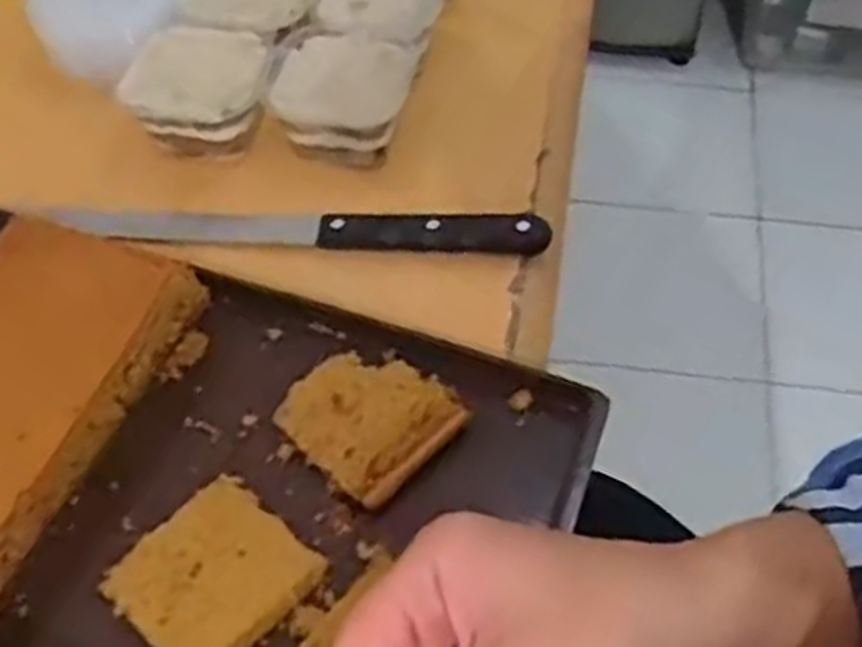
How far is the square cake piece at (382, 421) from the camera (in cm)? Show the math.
Edge pixels: (328, 481), (436, 378)
True size across the view: about 6.6 cm
Size in the image = sqrt((436 - 328)^2 + (481 - 378)^2) = 149 px
Focal length: about 1000 px
Depth = focal length * true size / size in the image = 1000 * 6.6 / 149 = 44.3 cm
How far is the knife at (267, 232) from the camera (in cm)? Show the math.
Edge pixels: (60, 225), (550, 232)
True size across the view: about 25.4 cm
Size in the image = sqrt((550 - 60)^2 + (232 - 225)^2) = 490 px
Depth = focal length * true size / size in the image = 1000 * 25.4 / 490 = 51.8 cm
